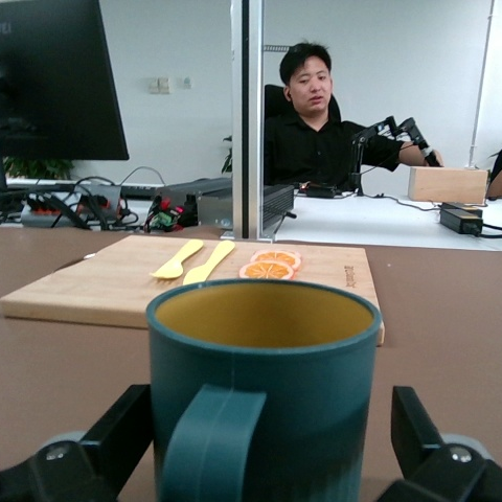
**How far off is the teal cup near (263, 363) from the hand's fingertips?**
0.069 m from the fingertips.

